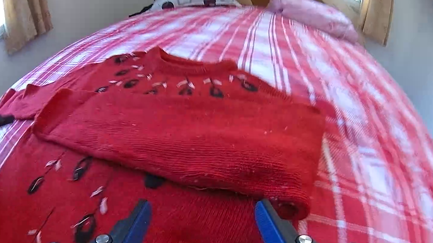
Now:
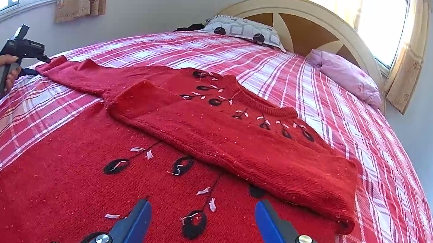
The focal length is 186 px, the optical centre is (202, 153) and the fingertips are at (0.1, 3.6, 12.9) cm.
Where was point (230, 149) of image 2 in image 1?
[124, 135]
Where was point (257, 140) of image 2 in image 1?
[166, 112]
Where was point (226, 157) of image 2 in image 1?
[113, 147]
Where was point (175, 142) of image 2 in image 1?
[75, 146]
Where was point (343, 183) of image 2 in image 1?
[296, 139]
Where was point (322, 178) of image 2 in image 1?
[249, 141]
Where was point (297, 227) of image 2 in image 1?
[206, 220]
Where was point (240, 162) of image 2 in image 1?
[130, 149]
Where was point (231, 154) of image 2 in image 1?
[122, 141]
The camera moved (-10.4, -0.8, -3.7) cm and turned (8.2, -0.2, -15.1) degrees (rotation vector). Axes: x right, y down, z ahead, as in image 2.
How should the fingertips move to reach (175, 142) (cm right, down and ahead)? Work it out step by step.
Match in image 1: (75, 146)
Lens distortion: too large to triangulate
Depth by eye ≈ 20.7 cm
Right of the camera = (x - centre x) * depth / focal length = (175 - 202) * 20.7 / 186 = -3.0 cm
Down from the camera = (y - centre y) * depth / focal length = (142 - 153) * 20.7 / 186 = -1.2 cm
Offset = (right, down, depth) - fingertips = (-3.0, -1.2, 20.7) - (0.1, 3.6, 12.9) = (-3.1, -4.8, 7.8) cm
Would closing now pinch that exact spot? no
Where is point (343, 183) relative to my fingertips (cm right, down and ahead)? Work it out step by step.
Match in image 1: (296, 139)
Lens distortion: too large to triangulate
Depth by eye ≈ 19.0 cm
Right of the camera ≈ 18.6 cm
Down from the camera ≈ 4.0 cm
Offset = (right, down, depth) - fingertips = (18.6, 4.0, 19.0) - (0.1, 3.6, 12.9) = (18.5, 0.4, 6.1) cm
Would closing now pinch that exact spot? no
